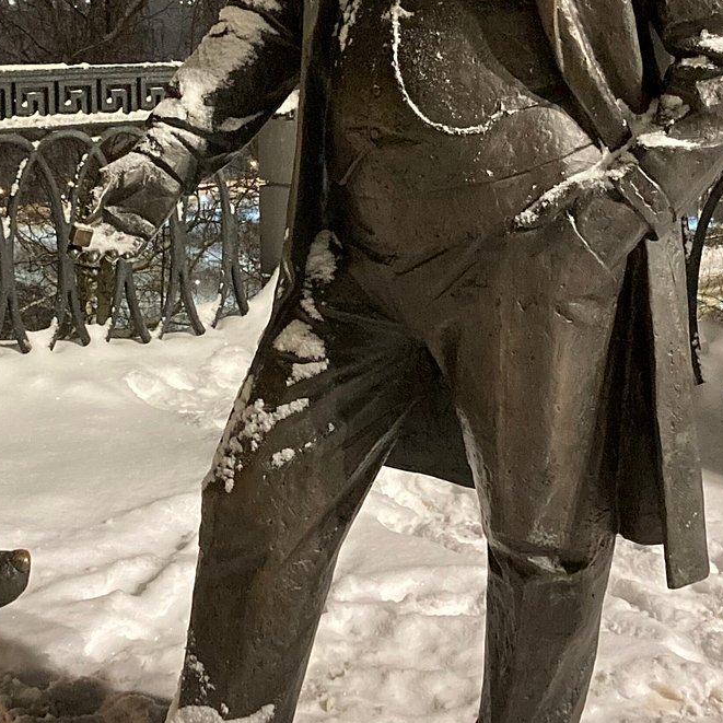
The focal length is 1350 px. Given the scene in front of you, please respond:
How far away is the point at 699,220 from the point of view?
18.6 feet

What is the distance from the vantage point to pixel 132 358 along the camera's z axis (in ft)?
19.4

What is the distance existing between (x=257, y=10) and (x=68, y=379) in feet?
11.1

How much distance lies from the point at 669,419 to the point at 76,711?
1693mm

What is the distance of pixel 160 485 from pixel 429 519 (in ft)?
2.98

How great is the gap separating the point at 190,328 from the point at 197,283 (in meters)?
12.0

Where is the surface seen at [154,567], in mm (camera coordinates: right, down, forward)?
(-608, 602, 4003)

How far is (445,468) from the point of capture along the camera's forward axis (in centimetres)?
263

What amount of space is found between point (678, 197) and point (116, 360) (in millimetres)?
4050

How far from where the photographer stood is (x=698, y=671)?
356 centimetres

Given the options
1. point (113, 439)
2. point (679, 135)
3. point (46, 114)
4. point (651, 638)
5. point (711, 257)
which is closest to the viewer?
point (679, 135)

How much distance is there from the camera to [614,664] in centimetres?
358

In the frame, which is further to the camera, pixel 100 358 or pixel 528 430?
pixel 100 358

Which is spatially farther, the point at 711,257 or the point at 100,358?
the point at 711,257

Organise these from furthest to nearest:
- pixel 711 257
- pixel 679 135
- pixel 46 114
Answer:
1. pixel 711 257
2. pixel 46 114
3. pixel 679 135

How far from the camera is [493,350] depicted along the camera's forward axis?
2.32 m

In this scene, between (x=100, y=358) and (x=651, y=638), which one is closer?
(x=651, y=638)

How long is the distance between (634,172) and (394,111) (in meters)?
0.40

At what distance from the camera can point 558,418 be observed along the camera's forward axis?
7.68 feet

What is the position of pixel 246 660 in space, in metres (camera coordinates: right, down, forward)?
(-0.21, 0.55, 2.54)

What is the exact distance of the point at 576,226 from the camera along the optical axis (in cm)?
220

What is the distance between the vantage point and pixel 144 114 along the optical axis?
6.15m

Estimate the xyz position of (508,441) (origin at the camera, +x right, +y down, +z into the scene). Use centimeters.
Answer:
(25, 13, 236)
